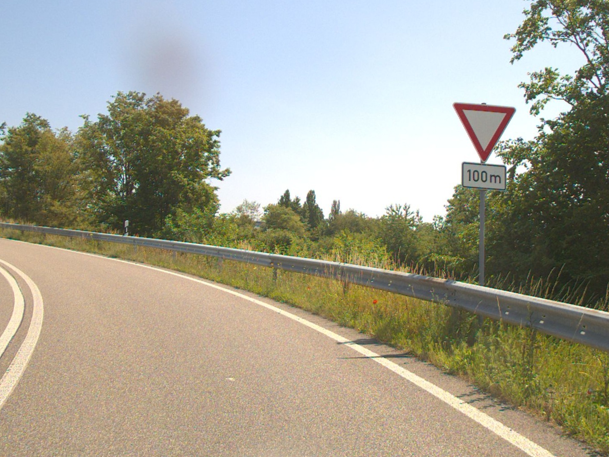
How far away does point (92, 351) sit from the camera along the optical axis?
27.4ft

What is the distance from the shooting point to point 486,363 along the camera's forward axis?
695cm

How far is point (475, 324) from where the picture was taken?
8.86 metres

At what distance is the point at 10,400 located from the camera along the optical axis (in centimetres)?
610

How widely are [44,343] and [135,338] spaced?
1.12 meters

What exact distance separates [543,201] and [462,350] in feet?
15.6

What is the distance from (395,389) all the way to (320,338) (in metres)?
2.86

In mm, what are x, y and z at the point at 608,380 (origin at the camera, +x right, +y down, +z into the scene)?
(2514, 1195, 6040)

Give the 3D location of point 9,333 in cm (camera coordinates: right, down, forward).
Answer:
(-393, 133, 966)

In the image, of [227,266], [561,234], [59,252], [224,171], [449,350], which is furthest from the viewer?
[224,171]

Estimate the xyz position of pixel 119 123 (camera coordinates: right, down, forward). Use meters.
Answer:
(-11.32, -6.11, 44.16)

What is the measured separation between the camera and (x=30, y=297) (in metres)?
13.8

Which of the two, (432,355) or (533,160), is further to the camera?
(533,160)

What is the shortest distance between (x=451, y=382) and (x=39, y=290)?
10596 millimetres

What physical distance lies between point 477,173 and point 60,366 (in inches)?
214

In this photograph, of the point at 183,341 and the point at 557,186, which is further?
the point at 557,186

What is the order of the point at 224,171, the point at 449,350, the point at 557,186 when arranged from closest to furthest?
the point at 449,350, the point at 557,186, the point at 224,171

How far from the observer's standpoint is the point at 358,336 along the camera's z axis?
965 cm

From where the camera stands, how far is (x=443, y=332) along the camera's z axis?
839 cm

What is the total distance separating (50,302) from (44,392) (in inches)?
274

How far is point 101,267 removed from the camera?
71.8 feet

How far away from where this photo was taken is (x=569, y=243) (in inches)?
459

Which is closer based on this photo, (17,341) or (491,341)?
(491,341)
